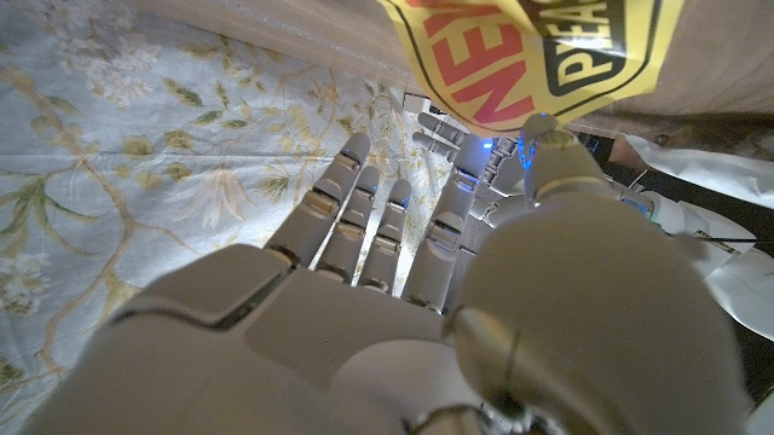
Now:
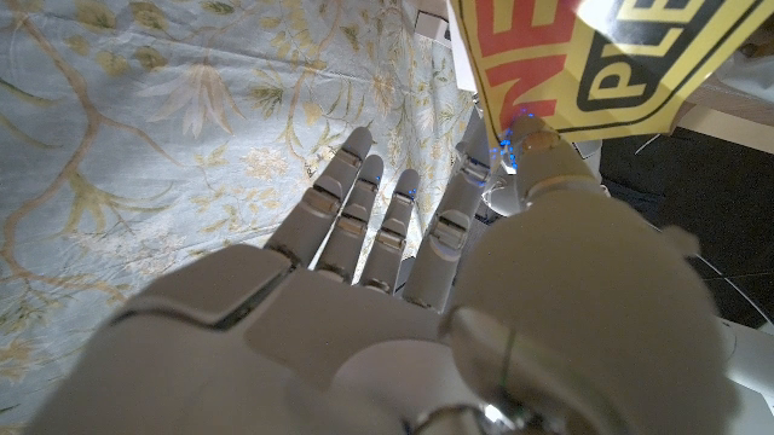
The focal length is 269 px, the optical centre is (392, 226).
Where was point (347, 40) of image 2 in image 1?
[343, 129]
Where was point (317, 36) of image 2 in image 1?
[317, 131]
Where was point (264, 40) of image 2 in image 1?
[271, 141]
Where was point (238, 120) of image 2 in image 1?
[250, 208]
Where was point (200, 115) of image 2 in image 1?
[217, 209]
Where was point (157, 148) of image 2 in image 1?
[180, 242]
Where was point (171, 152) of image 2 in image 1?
[191, 244]
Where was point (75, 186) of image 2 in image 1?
[109, 284]
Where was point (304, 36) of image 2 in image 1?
[305, 133]
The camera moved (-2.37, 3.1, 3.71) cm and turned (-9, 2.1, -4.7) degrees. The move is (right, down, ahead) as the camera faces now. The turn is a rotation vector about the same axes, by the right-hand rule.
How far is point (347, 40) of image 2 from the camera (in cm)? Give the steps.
Same point in image 1: (343, 129)
Lens distortion: small, but non-square pixels can throw off triangulation
Estimated depth: about 52.3 cm
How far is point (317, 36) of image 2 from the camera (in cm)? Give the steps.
Same point in image 1: (317, 131)
Lens distortion: small, but non-square pixels can throw off triangulation
Estimated depth: about 47.2 cm
